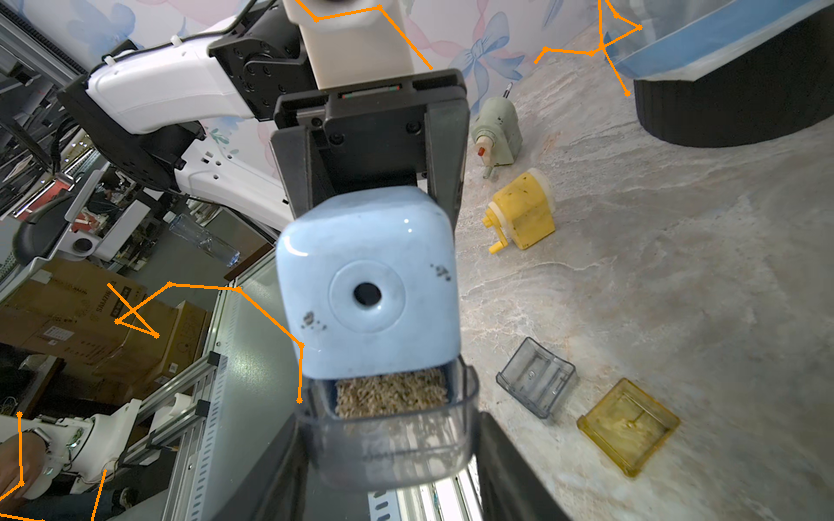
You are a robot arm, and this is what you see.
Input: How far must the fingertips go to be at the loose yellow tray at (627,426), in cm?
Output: About 27.8cm
